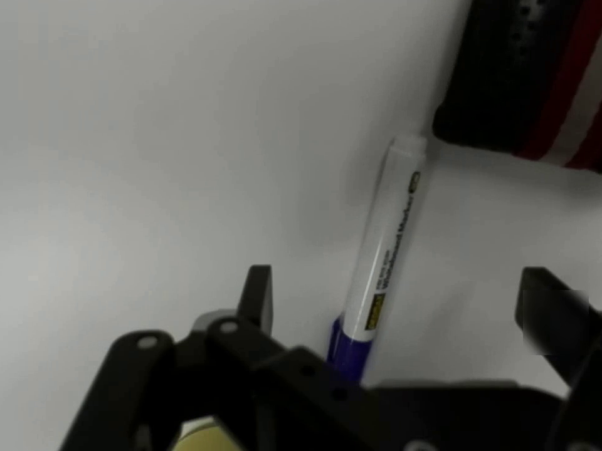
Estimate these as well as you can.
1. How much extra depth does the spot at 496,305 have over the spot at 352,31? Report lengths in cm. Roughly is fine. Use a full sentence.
Seen from the camera, the spot at 496,305 lies further off than the spot at 352,31 by about 5 centimetres.
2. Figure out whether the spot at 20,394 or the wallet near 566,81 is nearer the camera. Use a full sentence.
Depth-wise, of the wallet near 566,81 and the spot at 20,394, the nearer is the wallet near 566,81.
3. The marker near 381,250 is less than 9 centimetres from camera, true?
nope
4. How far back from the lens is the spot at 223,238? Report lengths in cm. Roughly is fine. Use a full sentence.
In camera coordinates, the spot at 223,238 has a depth of 21 centimetres.
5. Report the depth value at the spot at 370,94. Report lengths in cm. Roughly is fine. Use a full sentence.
In camera coordinates, the spot at 370,94 has a depth of 18 centimetres.
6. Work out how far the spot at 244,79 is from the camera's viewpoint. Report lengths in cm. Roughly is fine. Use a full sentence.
From the viewpoint of this photo, the spot at 244,79 is 18 centimetres away.
